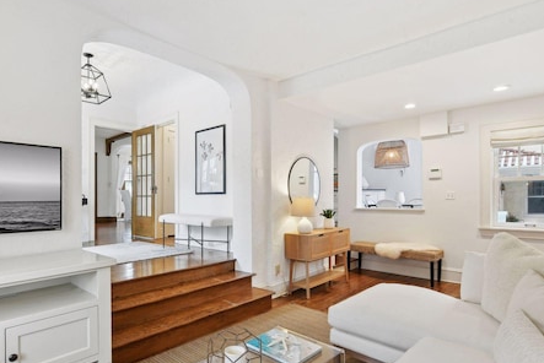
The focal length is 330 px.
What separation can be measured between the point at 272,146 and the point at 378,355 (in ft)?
8.45

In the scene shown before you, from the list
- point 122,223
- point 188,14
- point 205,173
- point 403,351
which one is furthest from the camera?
point 122,223

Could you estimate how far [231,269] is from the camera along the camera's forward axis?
12.9 feet

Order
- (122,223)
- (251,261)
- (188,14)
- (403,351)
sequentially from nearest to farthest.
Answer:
(403,351) < (188,14) < (251,261) < (122,223)

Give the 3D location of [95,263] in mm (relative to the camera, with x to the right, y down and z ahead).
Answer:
(-1084, 499, 1877)

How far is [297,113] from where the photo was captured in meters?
4.63

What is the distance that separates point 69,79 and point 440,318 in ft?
9.83

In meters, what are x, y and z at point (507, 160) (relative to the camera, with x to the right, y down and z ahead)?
(3.08, -0.27, 4.92)

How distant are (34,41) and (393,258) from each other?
4.95 m

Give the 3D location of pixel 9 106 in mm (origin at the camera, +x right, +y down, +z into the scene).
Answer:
(-1751, -504, 2016)

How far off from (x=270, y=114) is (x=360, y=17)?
1.57m

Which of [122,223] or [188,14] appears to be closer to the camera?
[188,14]

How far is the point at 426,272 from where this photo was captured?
5270 millimetres

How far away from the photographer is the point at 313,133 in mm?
4923

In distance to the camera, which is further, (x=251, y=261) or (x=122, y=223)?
(x=122, y=223)

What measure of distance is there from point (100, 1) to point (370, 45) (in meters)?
2.43

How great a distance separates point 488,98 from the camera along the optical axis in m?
4.61

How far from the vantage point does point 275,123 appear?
4221mm

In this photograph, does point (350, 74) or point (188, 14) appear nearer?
point (188, 14)

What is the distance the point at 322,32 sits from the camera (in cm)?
308

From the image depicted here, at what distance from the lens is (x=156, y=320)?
2.73m

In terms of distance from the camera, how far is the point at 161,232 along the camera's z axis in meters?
5.57

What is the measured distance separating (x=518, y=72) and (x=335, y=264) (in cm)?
371
